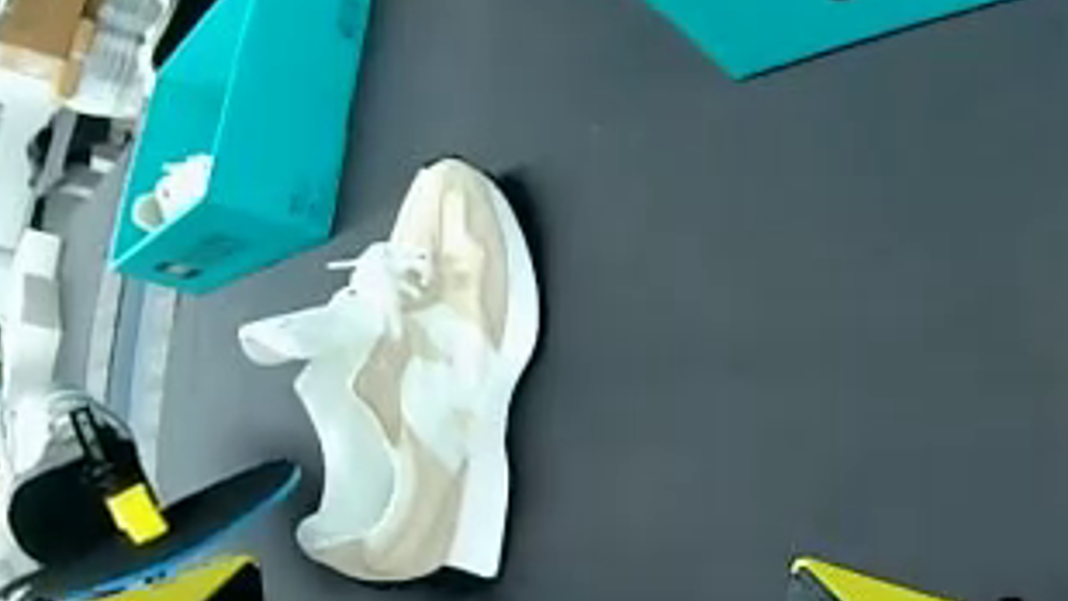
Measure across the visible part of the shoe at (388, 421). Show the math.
True size ≈ 21.3 cm
Opposite edges: (388, 236), (388, 578)
Size in the image = 578 - 236 = 342 px
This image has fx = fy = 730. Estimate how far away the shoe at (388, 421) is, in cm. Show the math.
Distance = focal length · true size / size in the image = 730 · 21.3 / 342 = 45.5 cm
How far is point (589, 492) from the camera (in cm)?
41.4
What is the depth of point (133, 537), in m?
0.370
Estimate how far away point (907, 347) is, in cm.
30.3
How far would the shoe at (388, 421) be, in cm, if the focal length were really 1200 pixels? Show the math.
Distance = focal length · true size / size in the image = 1200 · 21.3 / 342 = 74.7 cm
